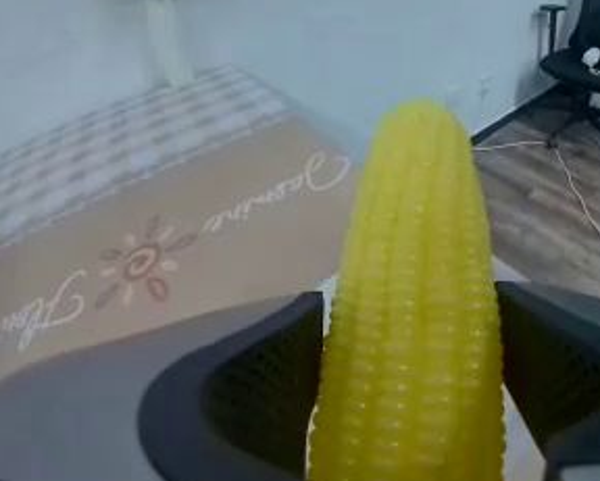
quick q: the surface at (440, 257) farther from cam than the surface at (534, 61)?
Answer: nope
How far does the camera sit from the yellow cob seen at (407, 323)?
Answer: about 9.5 centimeters
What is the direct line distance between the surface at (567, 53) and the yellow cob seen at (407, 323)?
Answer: about 210.3 centimeters
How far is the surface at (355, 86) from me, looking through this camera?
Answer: about 92.1 centimeters
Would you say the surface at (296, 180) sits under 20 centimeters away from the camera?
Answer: nope
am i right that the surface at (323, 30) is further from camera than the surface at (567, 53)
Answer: nope
